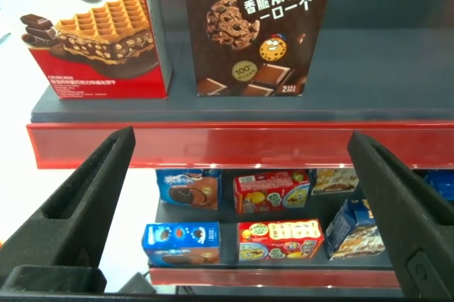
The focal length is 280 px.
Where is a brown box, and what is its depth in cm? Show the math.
Location: (254, 34)
Opposite edges: (192, 48), (314, 48)
Span in pixels = 314 − 192 = 122 px
Real span ≈ 9.0 cm
Distance = focal length × real span / span in pixels = 280 × 9.0 / 122 = 20.7 cm
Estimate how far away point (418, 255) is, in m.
0.08
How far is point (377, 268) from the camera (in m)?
0.50
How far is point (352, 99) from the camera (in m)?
0.24
